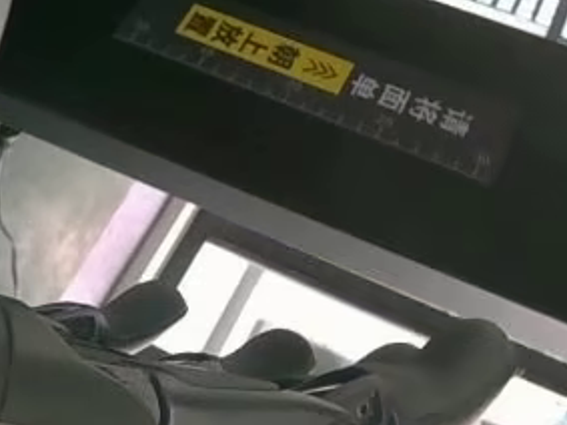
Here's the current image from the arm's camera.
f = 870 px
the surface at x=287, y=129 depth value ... 0.428 m.
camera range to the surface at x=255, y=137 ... 0.427 m.
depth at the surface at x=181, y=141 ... 0.428 m.
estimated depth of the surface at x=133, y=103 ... 0.439 m.
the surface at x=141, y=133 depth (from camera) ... 0.431 m.
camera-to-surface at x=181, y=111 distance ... 0.436 m.
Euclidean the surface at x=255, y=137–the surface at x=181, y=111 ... 0.042 m.
